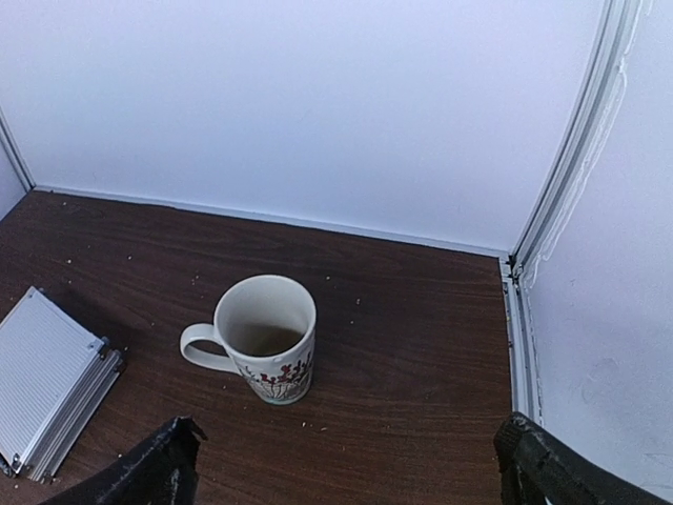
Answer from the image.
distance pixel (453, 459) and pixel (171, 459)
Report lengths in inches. approx 14.1 inches
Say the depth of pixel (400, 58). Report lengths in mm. Somewhere near 395 millimetres.
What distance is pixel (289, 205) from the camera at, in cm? Somewhere near 60.3 centimetres.
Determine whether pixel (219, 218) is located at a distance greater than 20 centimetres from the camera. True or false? true
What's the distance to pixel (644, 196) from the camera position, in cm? That's 27.3 centimetres.
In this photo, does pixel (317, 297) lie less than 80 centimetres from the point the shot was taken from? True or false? true
